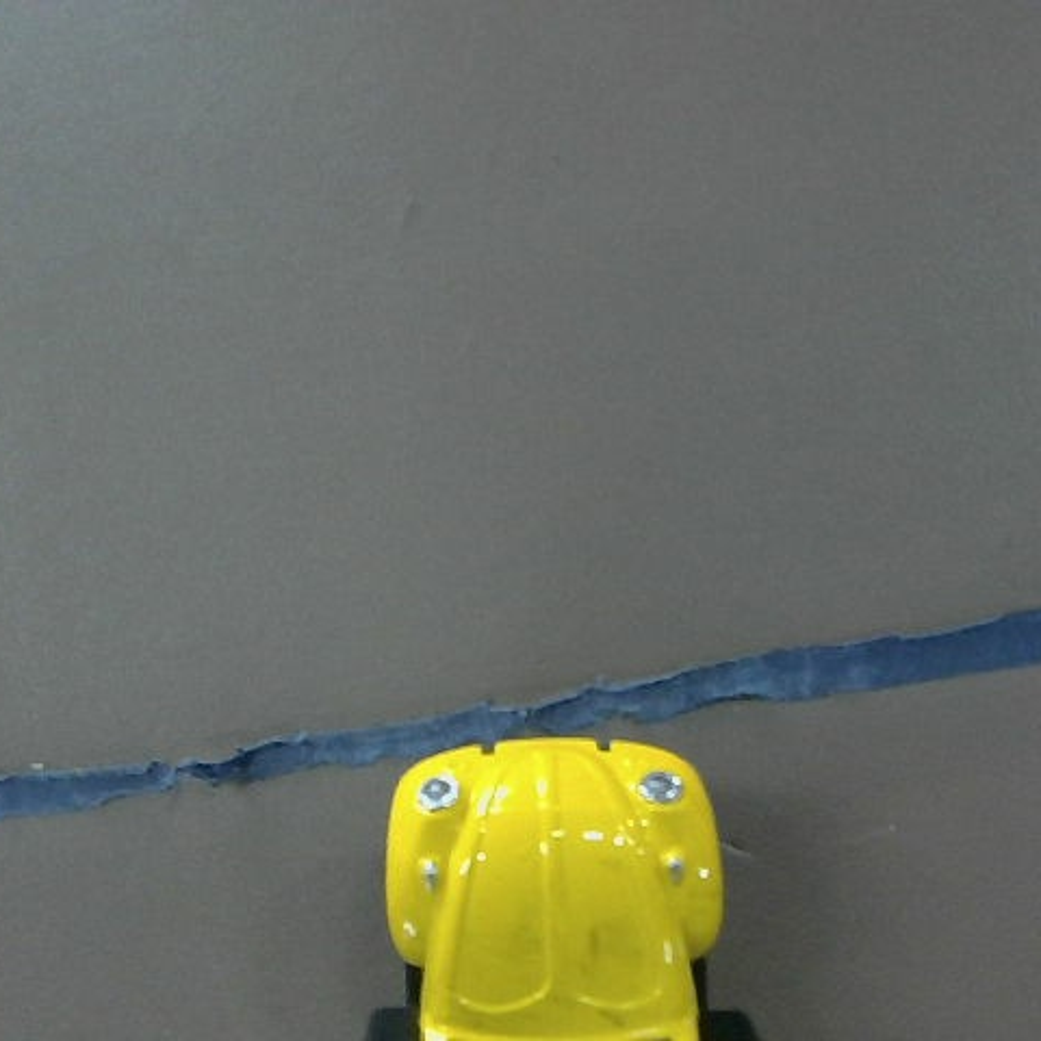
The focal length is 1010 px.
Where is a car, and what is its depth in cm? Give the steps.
Position in the image: (556, 862)
Endpoints: (387, 889), (723, 889)
Size in pixels = 723 - 387 = 336 px
True size: about 4.7 cm
Depth = focal length * true size / size in pixels = 1010 * 4.7 / 336 = 14.1 cm
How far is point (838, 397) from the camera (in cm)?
19.4
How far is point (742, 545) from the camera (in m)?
0.19
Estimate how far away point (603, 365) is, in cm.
20.0
